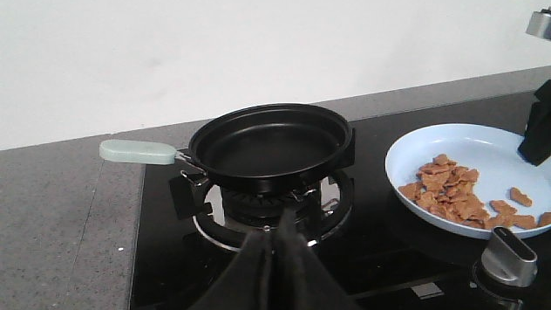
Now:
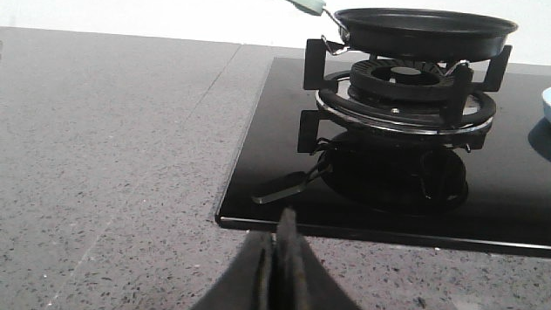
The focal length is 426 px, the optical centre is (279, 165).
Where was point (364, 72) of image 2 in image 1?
[232, 193]
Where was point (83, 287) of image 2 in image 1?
out of view
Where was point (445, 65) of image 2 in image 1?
[298, 191]
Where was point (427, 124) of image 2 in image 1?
hidden
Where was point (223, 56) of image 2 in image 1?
[92, 164]
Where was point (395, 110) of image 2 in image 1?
[266, 228]
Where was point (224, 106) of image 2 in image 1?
[103, 260]
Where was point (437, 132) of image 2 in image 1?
hidden
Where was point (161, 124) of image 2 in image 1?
out of view
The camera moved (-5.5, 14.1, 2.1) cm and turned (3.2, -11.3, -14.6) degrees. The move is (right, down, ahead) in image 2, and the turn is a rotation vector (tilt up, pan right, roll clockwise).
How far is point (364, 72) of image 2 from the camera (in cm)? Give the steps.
In image 1: (232, 193)
Lens distortion: small
Without the rotation = (232, 193) rotated by (-3.2, 11.3, 14.6) degrees = (307, 215)
Shift in y = 215 - 72 = 143 px
Pixels from centre = 215 - 165 = 50 px
Depth = (focal length * move down - pixels from centre * move ahead) / shift = (426 * 14.1 - 50 * 2.1) / 143 = (6006.6 - 105) / 143 = 5901.6 / 143 = 41.3 cm
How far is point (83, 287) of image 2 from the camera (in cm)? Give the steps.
In image 1: out of view, so can't triangulate
Depth by eye ≈ 20.0 cm
